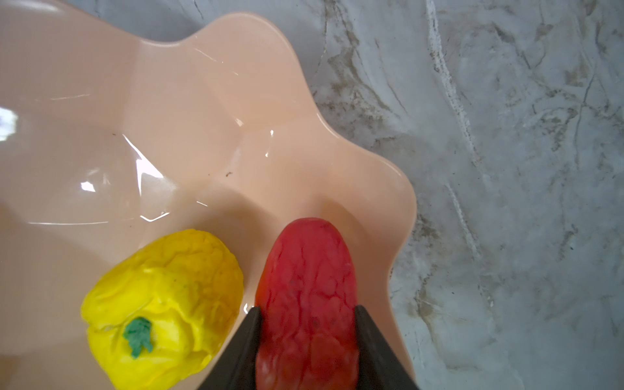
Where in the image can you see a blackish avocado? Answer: This image doesn't seem to have a blackish avocado in it.
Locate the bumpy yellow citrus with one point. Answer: (162, 296)
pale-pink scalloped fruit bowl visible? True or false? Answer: True
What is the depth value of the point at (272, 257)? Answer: 9.8 centimetres
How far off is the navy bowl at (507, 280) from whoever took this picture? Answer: I don't see the navy bowl anywhere in the frame.
